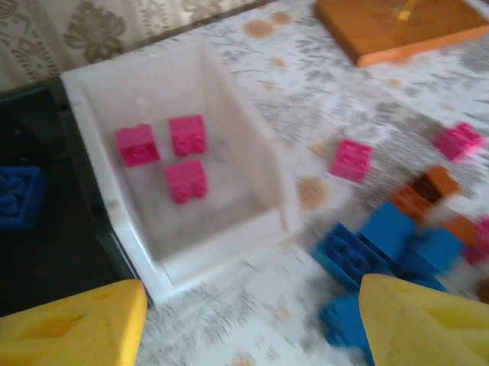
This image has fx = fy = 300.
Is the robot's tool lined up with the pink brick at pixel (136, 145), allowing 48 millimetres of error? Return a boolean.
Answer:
false
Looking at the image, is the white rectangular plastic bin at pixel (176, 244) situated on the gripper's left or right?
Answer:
left
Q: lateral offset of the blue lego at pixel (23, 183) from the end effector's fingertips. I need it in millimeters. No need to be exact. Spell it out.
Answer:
left by one hundred eighty-five millimetres
